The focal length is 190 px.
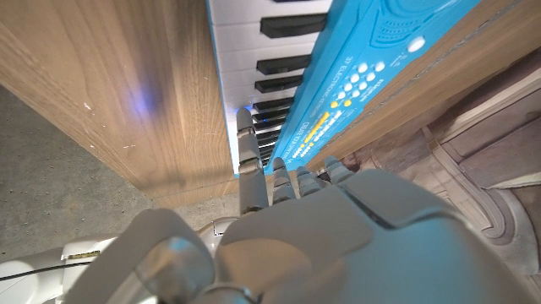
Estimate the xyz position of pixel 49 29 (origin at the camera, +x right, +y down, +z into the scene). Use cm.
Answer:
(-12.2, -6.5, 10.7)

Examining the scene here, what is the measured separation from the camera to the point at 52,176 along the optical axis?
64.0cm

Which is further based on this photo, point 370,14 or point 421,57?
point 421,57

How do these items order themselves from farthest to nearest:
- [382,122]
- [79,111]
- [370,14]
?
1. [382,122]
2. [79,111]
3. [370,14]

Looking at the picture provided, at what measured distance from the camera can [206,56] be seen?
0.151 metres

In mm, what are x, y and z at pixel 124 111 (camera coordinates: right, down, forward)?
(-135, -40, 181)

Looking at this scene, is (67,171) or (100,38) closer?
(100,38)

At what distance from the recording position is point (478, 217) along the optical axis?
456 millimetres

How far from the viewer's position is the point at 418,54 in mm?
140

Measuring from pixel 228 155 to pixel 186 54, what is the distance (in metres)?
0.242

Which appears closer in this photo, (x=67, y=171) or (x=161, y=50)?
(x=161, y=50)

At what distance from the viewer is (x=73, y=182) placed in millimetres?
652

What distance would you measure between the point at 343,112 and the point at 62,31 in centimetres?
22.4

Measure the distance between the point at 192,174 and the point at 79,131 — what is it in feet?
0.769

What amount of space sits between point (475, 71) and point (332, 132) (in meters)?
0.344

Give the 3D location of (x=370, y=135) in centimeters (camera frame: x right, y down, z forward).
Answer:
(32.0, -5.8, 58.0)

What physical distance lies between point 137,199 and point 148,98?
0.661 m

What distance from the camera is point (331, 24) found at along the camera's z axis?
0.105 meters

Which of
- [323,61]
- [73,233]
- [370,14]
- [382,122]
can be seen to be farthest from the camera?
[73,233]

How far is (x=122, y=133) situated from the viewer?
0.698 ft

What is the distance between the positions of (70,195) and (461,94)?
116.4 cm

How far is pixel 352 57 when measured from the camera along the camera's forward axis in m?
0.127

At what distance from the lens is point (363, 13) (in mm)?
98
